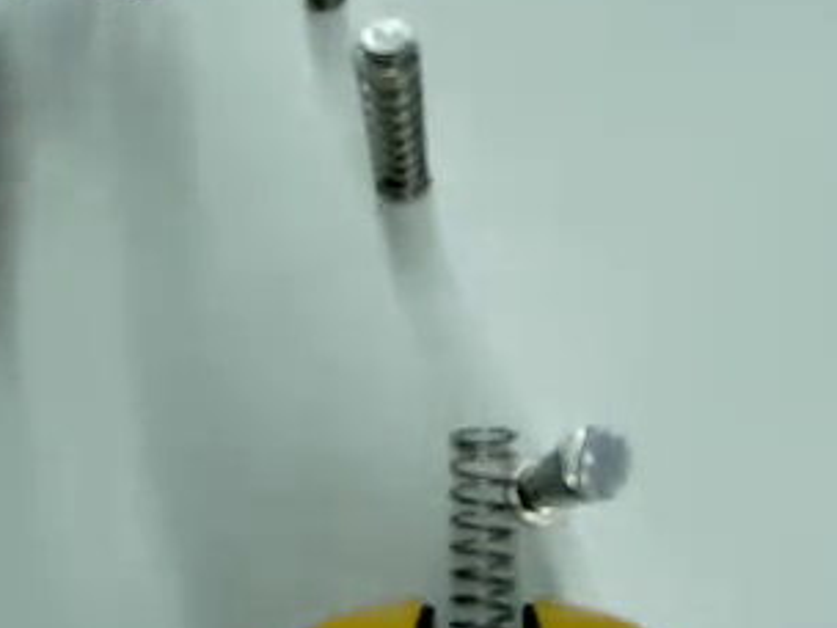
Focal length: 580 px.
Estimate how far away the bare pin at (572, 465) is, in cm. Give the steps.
Physical size ≈ 1.0 cm
Edge pixels: (567, 437), (580, 505)
Apparent size = √((580 - 567)² + (505 - 437)²) = 69 px
Depth = focal length × physical size / apparent size = 580 × 1.0 / 69 = 8.4 cm
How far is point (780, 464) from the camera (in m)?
0.140
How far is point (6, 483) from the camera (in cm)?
12.5
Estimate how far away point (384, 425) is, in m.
0.139
